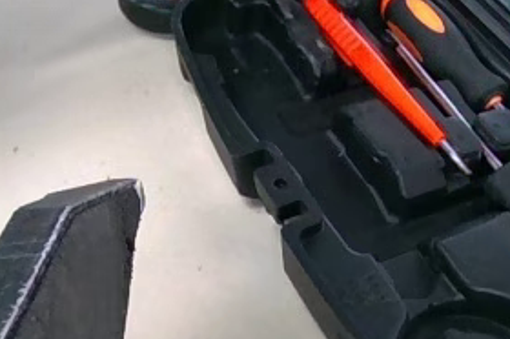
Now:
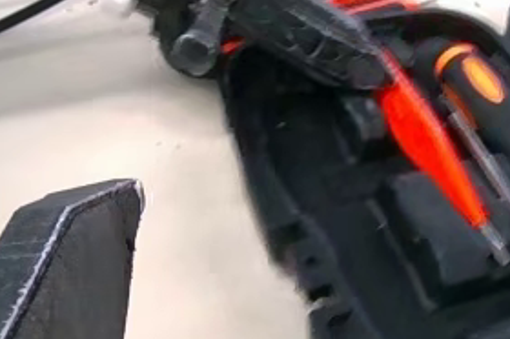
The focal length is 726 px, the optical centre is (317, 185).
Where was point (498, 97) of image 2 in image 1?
[440, 29]
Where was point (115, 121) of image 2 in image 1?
[76, 72]
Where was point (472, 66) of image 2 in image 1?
[414, 3]
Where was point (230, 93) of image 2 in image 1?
[184, 41]
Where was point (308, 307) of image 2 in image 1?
[279, 225]
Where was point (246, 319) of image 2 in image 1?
[219, 242]
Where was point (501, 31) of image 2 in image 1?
out of view
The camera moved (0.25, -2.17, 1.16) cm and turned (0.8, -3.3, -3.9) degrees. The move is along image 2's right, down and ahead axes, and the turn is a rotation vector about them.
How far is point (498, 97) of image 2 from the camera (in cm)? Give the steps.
Match in image 1: (440, 29)
Lens distortion: small
Corrected for the turn = (440, 29) rotated by (-0.8, 3.3, 3.9) degrees = (493, 48)
Shift in y = 48 − 97 = -49 px
Pixels from centre = 48 − 185 = -137 px
Depth = (focal length × move down − pixels from centre × move ahead) / shift = (726 × (-2.17) − (-137) × 1.16) / (-49) = (-1575.42 − (-158.92)) / (-49) = -1416.5 / (-49) = 28.9 cm
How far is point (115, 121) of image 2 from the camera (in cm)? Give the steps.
Match in image 1: (76, 72)
Lens distortion: small
Corrected for the turn = (76, 72) rotated by (-0.8, 3.3, 3.9) degrees = (130, 70)
Shift in y = 70 − 121 = -51 px
Pixels from centre = 70 − 185 = -115 px
Depth = (focal length × move down − pixels from centre × move ahead) / shift = (726 × (-2.17) − (-115) × 1.16) / (-51) = (-1575.42 − (-133.4)) / (-51) = -1442.02 / (-51) = 28.3 cm
